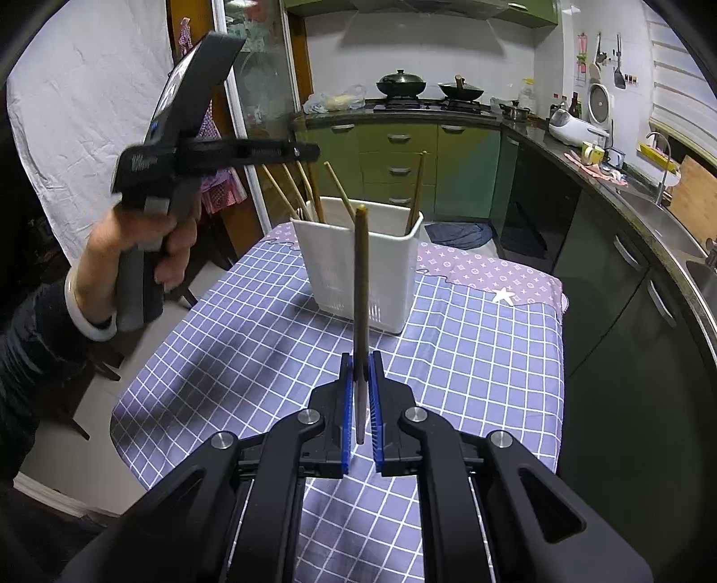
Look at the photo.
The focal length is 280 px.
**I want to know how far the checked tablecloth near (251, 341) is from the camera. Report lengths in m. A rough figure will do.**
0.4 m.

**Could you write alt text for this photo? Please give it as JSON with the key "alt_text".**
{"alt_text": "A black gripper holding a thin brown stick above a checked tablecloth in a kitchen with green cabinets, with a white container of sticks behind it and a hand holding a black device on the left."}

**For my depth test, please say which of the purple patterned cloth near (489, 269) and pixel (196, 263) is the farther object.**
Pixel (196, 263).

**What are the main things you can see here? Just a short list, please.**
Gripper, sticks, white container, table, hand with black device, pans, stove, cabinets, sink

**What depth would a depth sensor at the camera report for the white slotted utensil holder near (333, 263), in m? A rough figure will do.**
0.3 m.

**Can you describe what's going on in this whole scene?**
A black gripper holds a thin brown stick upright over a table in a kitchen with green cabinets. Behind it on the checked cloth is a white container with more sticks in it, and on the left a person's hand holds another black device. Pans sit on a stove along the back wall, and a sink is on the right.

